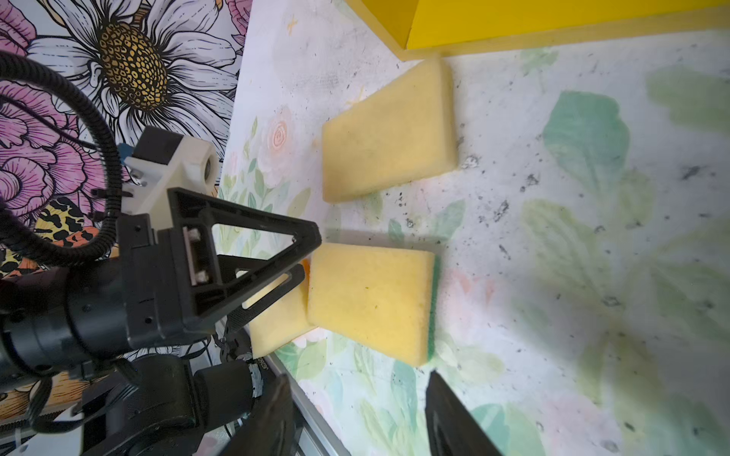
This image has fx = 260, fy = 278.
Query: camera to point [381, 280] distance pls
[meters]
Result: 0.183 meters
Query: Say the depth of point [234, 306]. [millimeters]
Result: 124 millimeters
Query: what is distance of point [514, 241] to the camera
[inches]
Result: 5.8 inches
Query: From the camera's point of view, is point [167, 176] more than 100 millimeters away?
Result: yes
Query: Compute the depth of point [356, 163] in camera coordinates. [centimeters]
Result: 20.6 centimeters
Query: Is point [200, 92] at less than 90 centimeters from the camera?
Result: yes
